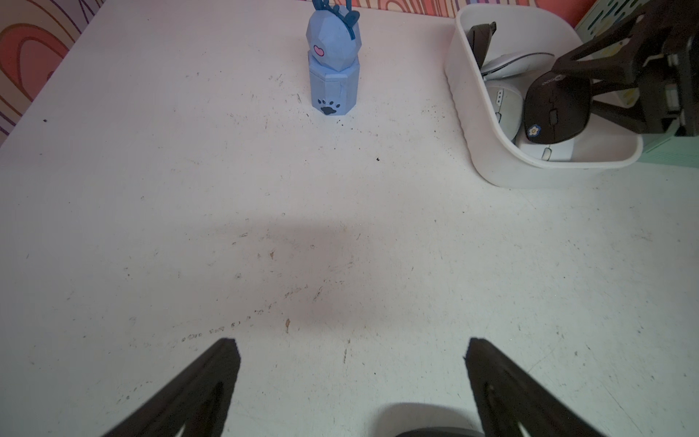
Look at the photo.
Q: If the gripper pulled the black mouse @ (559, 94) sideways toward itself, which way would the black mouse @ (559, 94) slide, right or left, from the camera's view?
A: left
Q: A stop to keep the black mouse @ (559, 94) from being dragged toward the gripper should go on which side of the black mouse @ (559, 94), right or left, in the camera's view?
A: left
